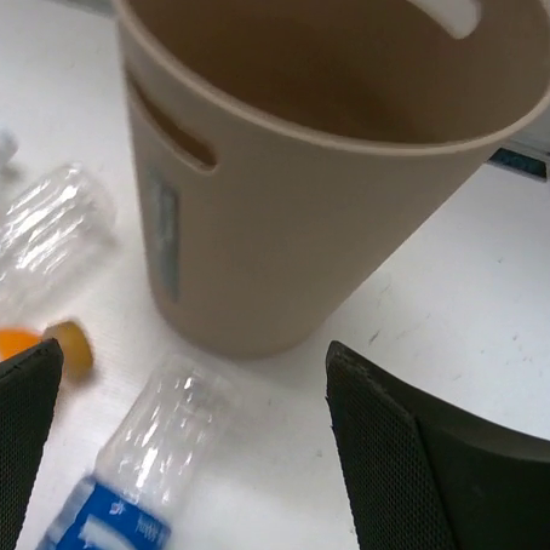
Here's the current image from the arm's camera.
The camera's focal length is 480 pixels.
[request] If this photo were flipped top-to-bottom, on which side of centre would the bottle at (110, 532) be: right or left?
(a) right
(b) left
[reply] b
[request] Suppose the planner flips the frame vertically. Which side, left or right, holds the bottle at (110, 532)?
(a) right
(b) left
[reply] b
